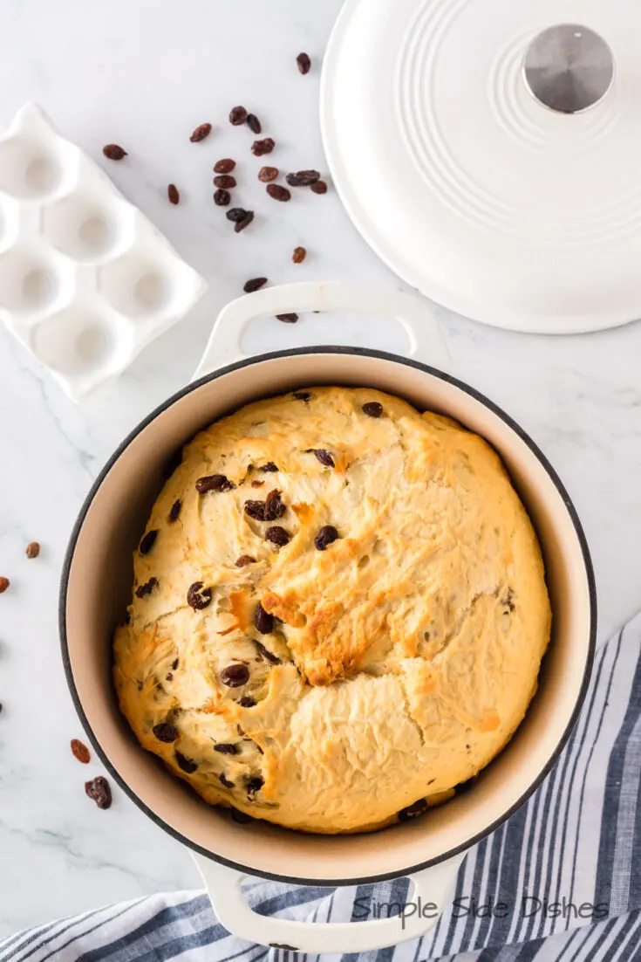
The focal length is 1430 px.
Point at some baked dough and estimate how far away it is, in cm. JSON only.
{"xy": [332, 614], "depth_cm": 68.9}
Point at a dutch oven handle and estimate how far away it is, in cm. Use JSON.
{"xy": [331, 931], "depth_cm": 70.5}
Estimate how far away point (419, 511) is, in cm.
70.1
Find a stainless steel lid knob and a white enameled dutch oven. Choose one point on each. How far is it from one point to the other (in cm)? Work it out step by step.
Stainless steel lid knob: pixel (569, 67), depth: about 80.5 cm
White enameled dutch oven: pixel (113, 591), depth: about 76.7 cm
Gap in the image plane: about 38.5 cm
Depth gap = 80.5 - 76.7 = 3.8 cm
Straight-line distance = sqrt(gap in the image plane^2 + depth gap^2) = sqrt(38.5^2 + 3.8^2) = 38.7 cm
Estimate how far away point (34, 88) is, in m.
0.879
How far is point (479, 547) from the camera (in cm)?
71.0
